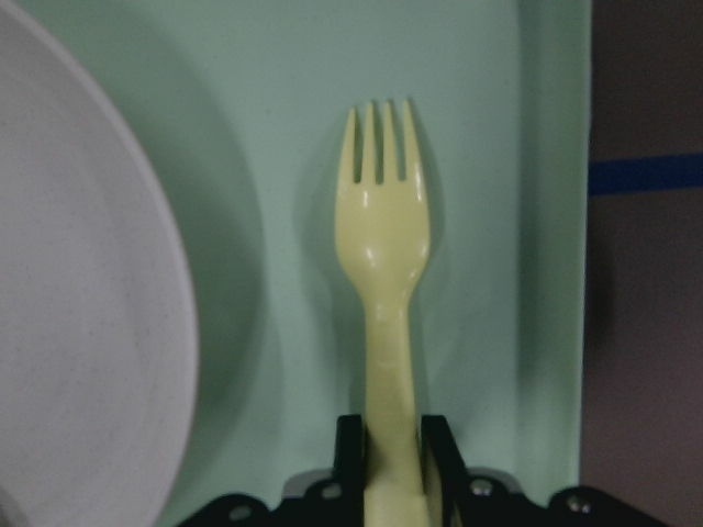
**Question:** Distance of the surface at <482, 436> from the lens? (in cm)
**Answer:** 15.7 centimeters.

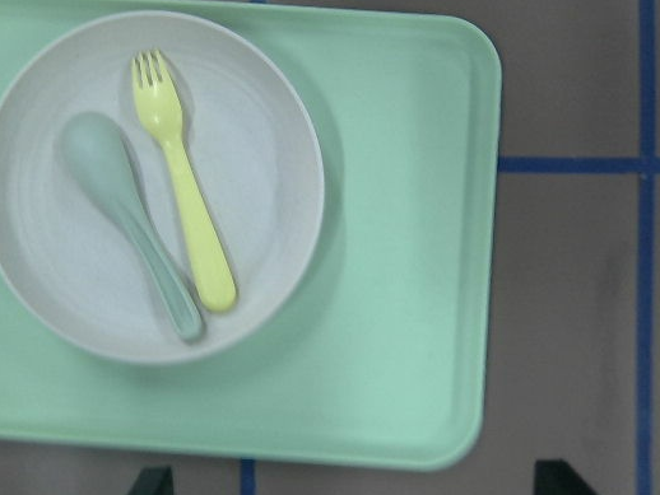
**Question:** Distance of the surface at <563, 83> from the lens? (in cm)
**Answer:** 37.7 centimeters.

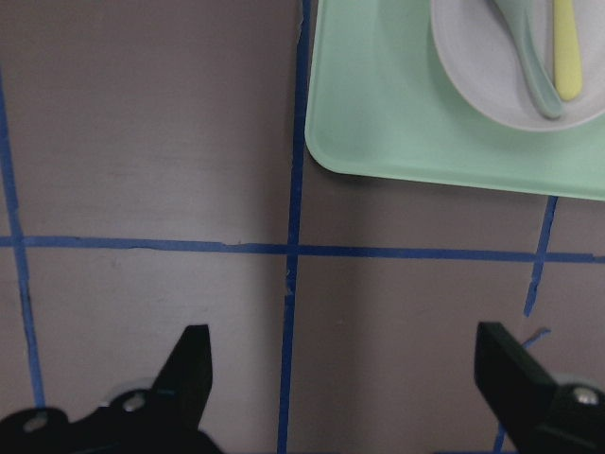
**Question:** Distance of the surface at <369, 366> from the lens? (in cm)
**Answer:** 44.8 centimeters.

